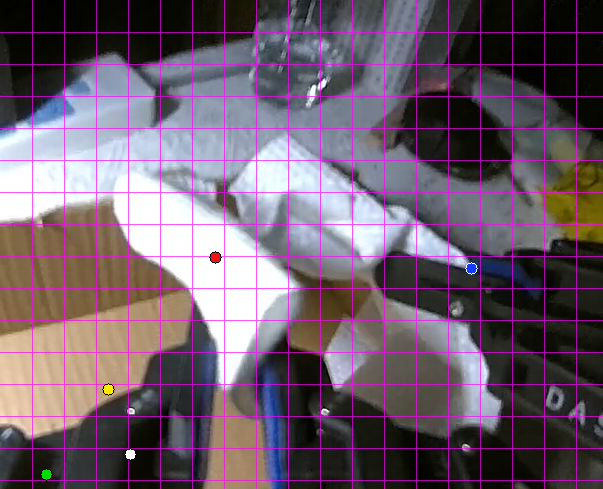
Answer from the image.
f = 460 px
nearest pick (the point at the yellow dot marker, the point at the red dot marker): The point at the red dot marker
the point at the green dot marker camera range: 6.4 cm
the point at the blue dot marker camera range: 15.5 cm
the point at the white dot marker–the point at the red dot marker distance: 4.8 cm
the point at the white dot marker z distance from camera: 6.5 cm
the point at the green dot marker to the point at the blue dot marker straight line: 14.2 cm
